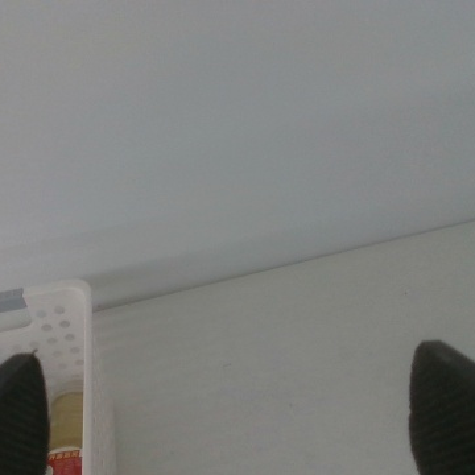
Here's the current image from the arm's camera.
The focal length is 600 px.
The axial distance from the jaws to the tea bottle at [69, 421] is 32 cm.
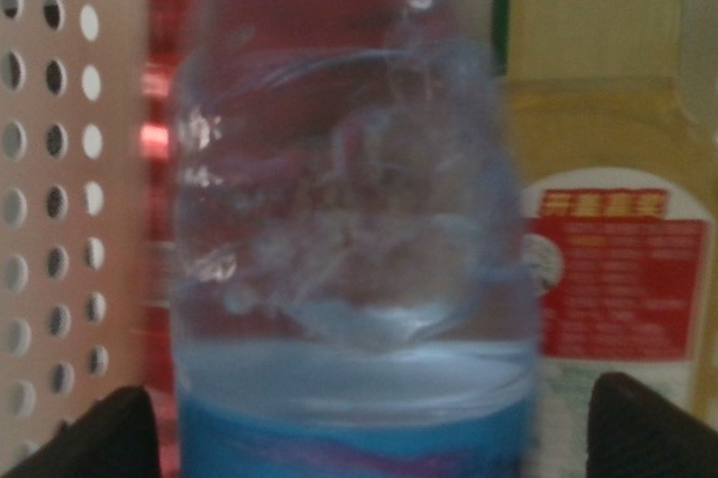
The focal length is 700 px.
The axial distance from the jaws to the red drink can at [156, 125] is 12 cm.
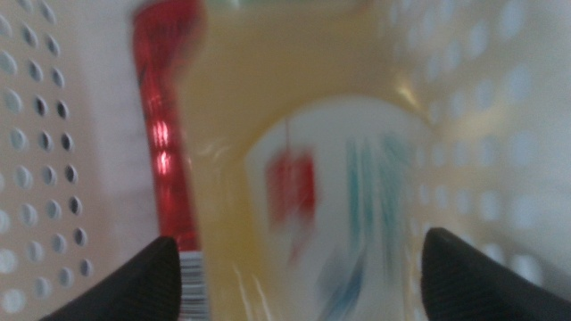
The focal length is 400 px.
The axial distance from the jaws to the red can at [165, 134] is 11 cm.
